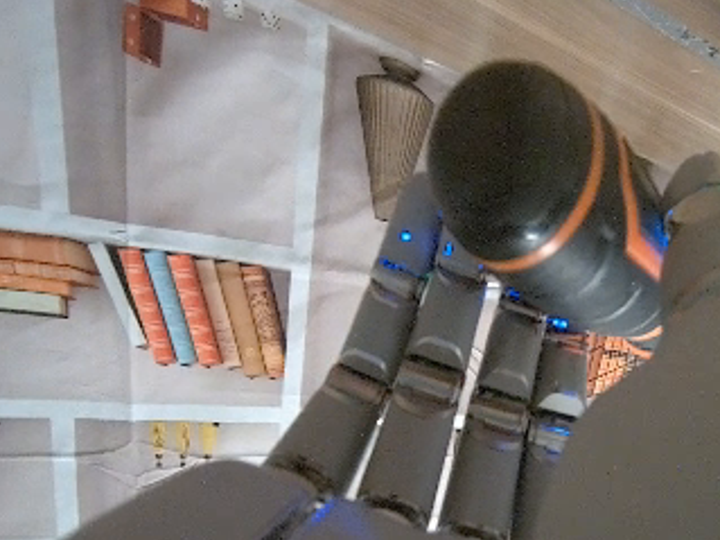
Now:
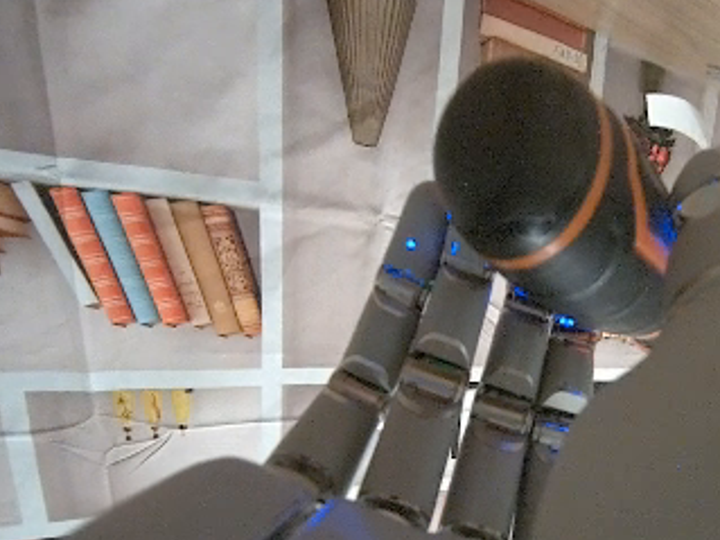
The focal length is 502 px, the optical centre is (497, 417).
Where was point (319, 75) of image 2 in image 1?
[349, 163]
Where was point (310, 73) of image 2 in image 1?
[342, 162]
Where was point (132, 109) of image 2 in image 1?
[192, 187]
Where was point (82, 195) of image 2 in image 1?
[144, 255]
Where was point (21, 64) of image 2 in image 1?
[109, 151]
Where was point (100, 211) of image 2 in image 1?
[157, 268]
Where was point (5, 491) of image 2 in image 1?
[47, 506]
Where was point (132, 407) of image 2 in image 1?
[165, 437]
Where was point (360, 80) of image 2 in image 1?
[383, 167]
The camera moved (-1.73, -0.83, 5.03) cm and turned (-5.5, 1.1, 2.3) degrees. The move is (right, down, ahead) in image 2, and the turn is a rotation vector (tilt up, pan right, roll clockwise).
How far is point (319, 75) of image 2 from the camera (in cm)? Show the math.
Match in image 1: (349, 163)
Lens distortion: small, but non-square pixels can throw off triangulation
Depth by eye ≈ 41.7 cm
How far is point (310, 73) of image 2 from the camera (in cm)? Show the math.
Match in image 1: (342, 162)
Lens distortion: small, but non-square pixels can throw off triangulation
Depth by eye ≈ 41.4 cm
